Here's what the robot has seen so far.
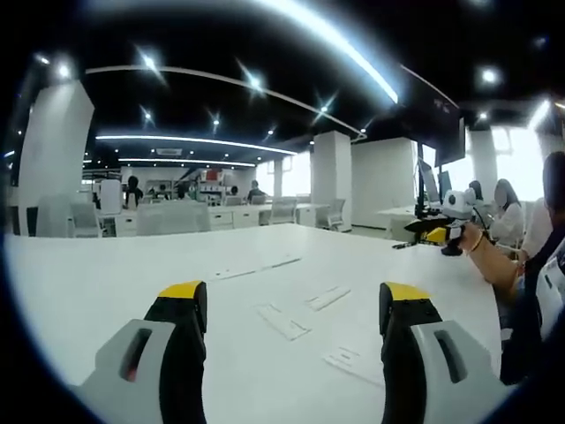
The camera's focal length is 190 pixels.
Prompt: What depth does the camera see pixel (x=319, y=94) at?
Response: 3.06 m

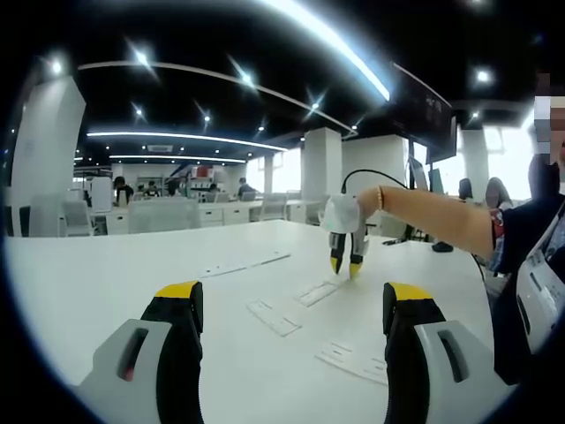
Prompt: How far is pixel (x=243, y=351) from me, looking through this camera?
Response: 0.20 m

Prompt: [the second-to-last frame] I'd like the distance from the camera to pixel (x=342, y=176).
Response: 4.40 m

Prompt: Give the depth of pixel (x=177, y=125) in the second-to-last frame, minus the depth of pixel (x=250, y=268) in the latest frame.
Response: 3.21 m

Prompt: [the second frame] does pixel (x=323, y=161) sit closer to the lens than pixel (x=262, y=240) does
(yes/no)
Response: no

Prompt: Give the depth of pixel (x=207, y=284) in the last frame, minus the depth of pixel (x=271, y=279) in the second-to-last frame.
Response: -0.09 m

